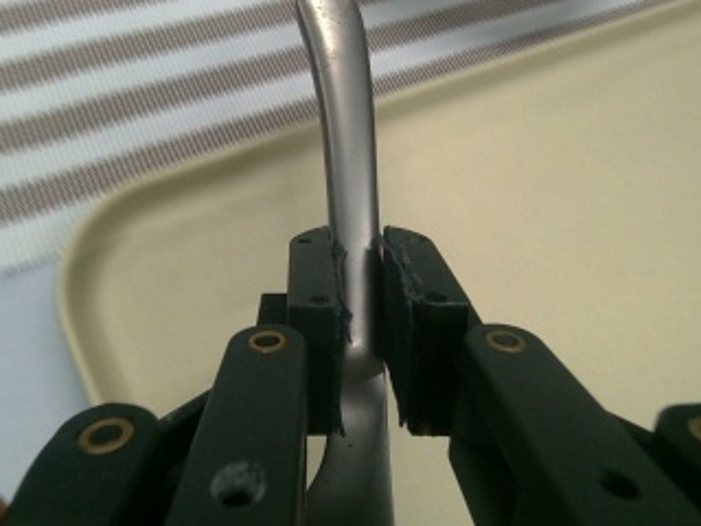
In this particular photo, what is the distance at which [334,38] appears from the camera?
0.310 ft

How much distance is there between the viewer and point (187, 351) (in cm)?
13.4

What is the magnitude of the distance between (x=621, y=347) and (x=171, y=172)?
0.163 m

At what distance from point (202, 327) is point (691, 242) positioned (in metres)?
0.190

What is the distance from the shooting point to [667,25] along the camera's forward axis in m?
0.230

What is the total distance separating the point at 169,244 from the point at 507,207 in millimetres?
120

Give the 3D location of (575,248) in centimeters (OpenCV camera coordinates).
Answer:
(8.2, -0.5, 18.3)

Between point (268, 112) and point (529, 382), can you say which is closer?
point (529, 382)

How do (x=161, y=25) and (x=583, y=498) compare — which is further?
(x=161, y=25)

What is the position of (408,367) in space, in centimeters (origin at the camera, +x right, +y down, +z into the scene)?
(0.9, 1.6, 7.6)

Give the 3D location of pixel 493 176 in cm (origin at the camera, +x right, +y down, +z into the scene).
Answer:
(5.3, -3.2, 18.3)

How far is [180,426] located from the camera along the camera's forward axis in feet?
0.202

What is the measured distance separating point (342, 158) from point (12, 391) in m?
0.110

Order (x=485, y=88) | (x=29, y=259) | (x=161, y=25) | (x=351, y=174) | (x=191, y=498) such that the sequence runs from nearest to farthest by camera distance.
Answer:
(x=191, y=498) < (x=351, y=174) < (x=29, y=259) < (x=161, y=25) < (x=485, y=88)

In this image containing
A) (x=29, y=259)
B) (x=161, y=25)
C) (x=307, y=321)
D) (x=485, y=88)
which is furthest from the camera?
(x=485, y=88)

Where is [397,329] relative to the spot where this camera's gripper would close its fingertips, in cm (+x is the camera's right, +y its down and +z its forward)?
(0.8, 0.5, -3.0)

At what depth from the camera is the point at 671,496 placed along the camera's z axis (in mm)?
47

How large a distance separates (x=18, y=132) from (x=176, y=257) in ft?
0.218

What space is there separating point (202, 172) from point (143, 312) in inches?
1.81

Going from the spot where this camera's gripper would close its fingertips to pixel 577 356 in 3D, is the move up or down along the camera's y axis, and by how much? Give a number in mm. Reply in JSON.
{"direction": "down", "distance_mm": 25}

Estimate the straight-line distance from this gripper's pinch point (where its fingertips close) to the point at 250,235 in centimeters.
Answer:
5.1

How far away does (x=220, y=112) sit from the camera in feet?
0.536

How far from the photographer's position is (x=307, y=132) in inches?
6.15

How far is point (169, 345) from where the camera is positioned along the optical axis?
13.3cm

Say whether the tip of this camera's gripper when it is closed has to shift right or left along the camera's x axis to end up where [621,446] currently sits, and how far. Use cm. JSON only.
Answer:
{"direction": "right", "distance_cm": 2.8}

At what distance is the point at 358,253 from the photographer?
0.094 metres

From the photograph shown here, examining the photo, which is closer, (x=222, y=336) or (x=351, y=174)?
(x=351, y=174)
